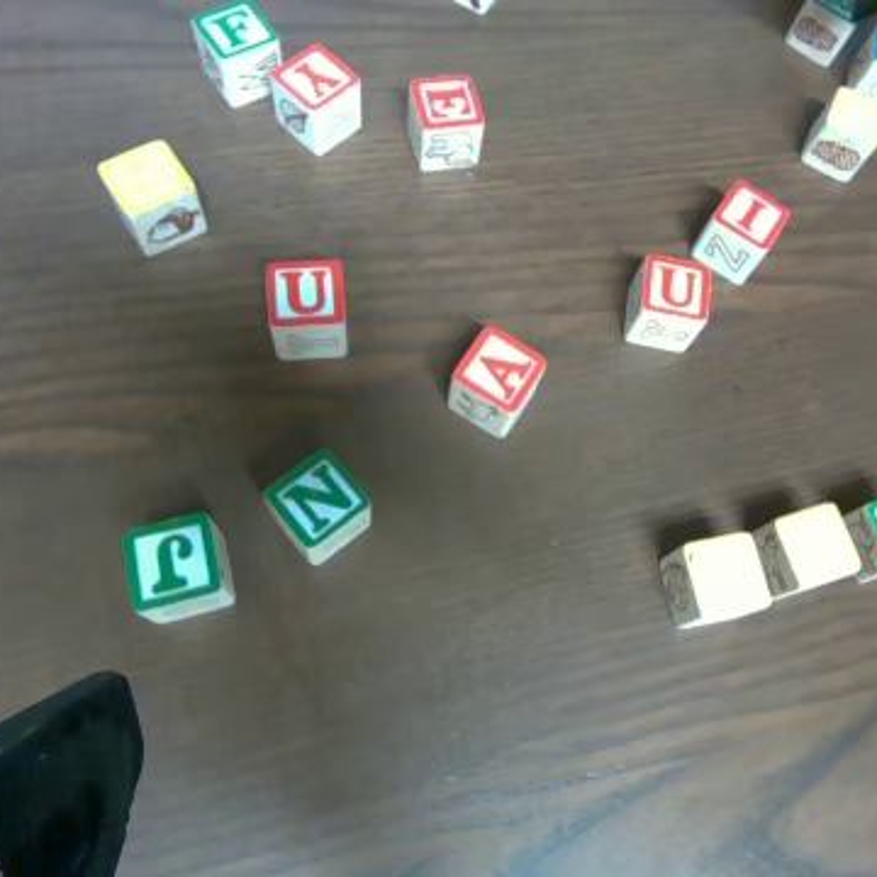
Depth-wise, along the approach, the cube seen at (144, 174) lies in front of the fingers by 268 mm.
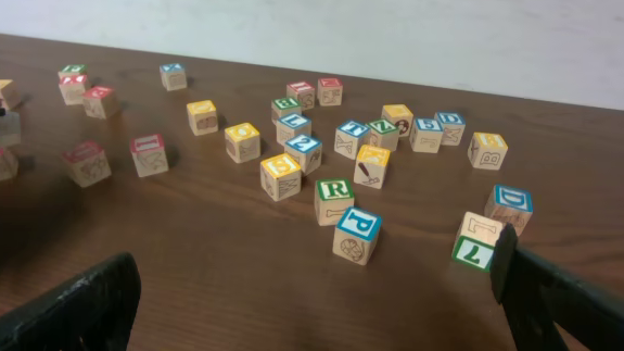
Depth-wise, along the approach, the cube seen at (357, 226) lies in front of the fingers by 158 mm.
